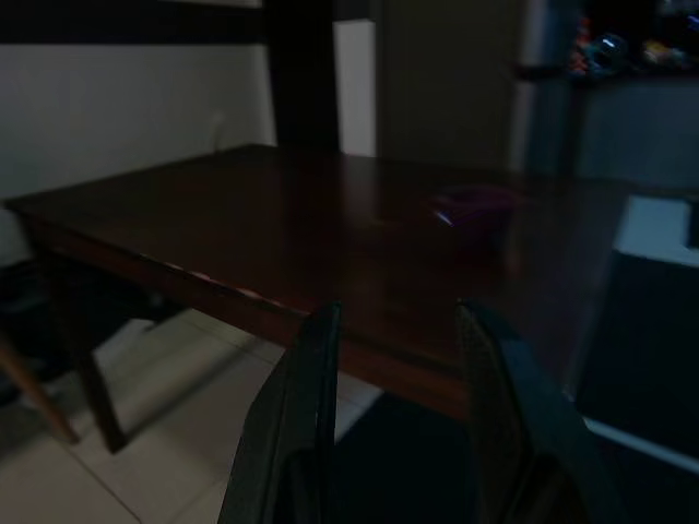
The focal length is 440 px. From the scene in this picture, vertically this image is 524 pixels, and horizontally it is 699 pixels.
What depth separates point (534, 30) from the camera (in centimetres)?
116.2

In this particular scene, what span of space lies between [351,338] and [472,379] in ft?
1.014

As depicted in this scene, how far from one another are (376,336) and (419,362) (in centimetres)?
4.3

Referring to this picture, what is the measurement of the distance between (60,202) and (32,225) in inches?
2.63

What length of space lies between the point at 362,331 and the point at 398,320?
3.6 cm

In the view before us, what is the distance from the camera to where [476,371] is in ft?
0.290

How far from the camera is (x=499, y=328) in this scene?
9.1cm

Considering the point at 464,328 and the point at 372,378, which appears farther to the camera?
the point at 372,378

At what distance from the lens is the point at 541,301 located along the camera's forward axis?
41.7 centimetres

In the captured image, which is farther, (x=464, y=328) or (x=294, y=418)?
(x=464, y=328)

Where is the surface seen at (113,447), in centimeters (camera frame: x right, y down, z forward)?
(-57.8, 46.2, 109.0)

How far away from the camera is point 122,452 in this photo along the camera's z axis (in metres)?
1.104

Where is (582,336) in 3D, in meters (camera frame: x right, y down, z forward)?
(0.194, 0.064, 0.366)

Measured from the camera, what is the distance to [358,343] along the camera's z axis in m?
0.393

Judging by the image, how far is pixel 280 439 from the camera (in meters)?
0.065

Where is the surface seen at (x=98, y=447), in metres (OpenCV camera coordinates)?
(-0.636, 0.479, 1.131)

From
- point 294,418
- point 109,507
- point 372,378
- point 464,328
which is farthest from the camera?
point 109,507

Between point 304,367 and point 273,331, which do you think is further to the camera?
point 273,331

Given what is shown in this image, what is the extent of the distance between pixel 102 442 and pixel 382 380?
41.73 inches

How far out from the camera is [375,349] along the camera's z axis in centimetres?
38.5

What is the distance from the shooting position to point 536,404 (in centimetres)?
7.2

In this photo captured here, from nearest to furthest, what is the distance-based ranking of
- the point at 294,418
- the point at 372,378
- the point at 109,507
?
the point at 294,418
the point at 372,378
the point at 109,507

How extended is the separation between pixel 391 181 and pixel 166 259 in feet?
1.491
